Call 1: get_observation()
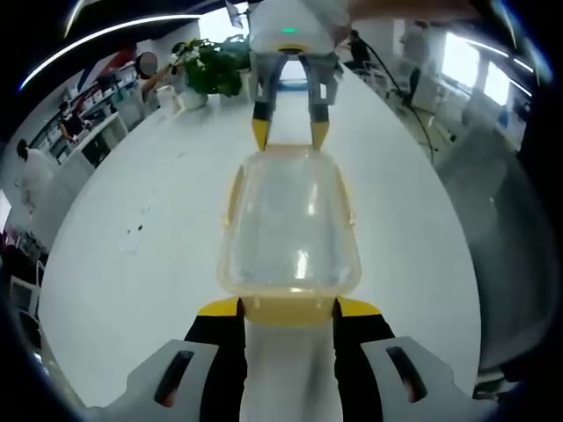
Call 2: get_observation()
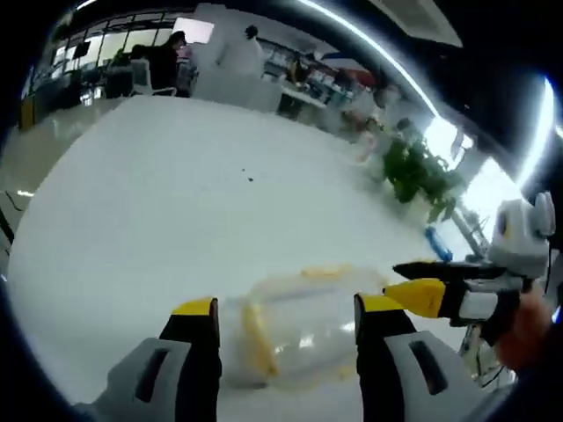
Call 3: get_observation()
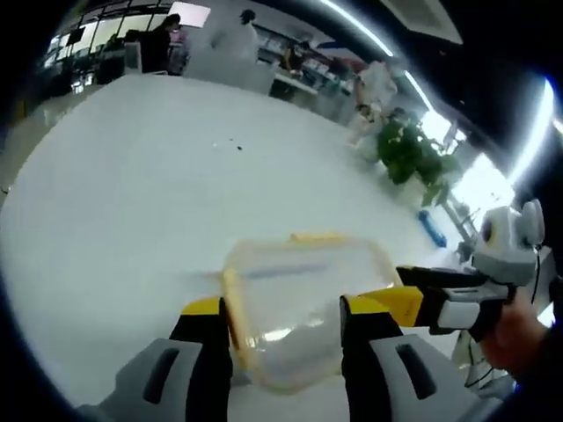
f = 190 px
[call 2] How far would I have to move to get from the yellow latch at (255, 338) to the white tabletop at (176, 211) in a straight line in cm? The distance is about 20.7 cm.
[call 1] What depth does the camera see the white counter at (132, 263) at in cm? Around 22.3 cm.
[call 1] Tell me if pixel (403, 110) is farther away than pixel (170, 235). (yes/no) yes
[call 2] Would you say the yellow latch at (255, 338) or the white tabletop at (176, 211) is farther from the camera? I think the white tabletop.
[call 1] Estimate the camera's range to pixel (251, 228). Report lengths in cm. 20.8 cm.
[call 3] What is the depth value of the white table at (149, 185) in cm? That's 19.2 cm.
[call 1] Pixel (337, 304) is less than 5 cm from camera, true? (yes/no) no
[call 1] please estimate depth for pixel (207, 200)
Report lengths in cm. Roughly 29.4 cm from the viewpoint.
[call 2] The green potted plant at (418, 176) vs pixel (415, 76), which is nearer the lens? I'd say the green potted plant at (418, 176).
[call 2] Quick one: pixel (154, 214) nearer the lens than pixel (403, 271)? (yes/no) no
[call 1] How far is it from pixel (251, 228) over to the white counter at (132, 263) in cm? Around 22.8 cm.
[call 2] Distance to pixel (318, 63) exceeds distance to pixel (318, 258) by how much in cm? About 293.7 cm further away.
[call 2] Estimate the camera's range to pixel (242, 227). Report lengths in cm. Close to 27.9 cm.
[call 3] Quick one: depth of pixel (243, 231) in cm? The camera is 21.8 cm from pixel (243, 231).
